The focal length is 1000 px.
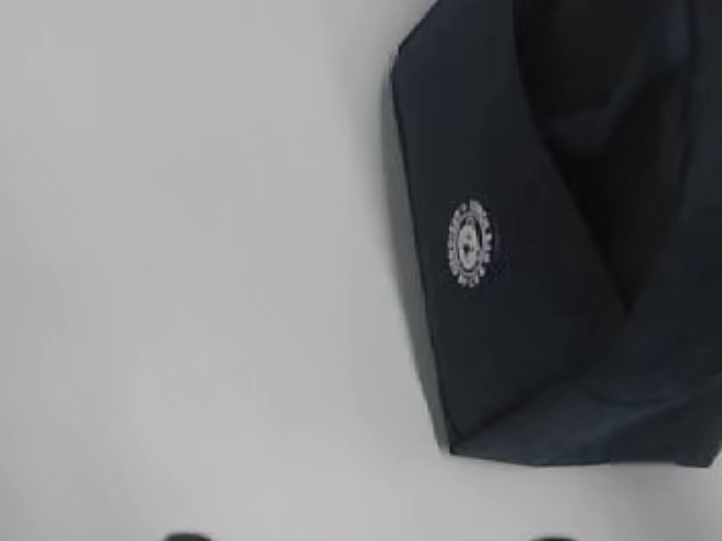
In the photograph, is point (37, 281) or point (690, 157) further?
point (37, 281)

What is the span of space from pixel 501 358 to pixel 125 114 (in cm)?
22.3

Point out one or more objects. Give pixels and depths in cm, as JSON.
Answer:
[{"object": "small white logo", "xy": [470, 243], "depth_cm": 38.3}]

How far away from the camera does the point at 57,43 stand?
1.607 ft

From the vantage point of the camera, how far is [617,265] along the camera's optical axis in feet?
1.024

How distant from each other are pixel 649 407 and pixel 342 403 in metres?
0.128

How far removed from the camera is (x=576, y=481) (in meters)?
0.414

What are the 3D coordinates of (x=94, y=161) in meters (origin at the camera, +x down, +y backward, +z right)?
(-0.049, -0.456, -0.121)

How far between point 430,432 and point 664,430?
0.093m

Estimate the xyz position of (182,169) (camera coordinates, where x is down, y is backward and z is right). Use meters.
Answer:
(-0.046, -0.463, -0.083)

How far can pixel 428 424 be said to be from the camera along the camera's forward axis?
1.362 ft

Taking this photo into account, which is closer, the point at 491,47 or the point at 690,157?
the point at 690,157

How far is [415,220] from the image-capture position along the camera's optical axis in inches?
17.82

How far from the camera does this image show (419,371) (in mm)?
428

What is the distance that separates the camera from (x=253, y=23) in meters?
0.523

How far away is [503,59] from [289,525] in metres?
0.192

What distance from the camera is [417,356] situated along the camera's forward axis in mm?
432

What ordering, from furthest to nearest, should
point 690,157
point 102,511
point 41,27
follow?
point 41,27, point 102,511, point 690,157
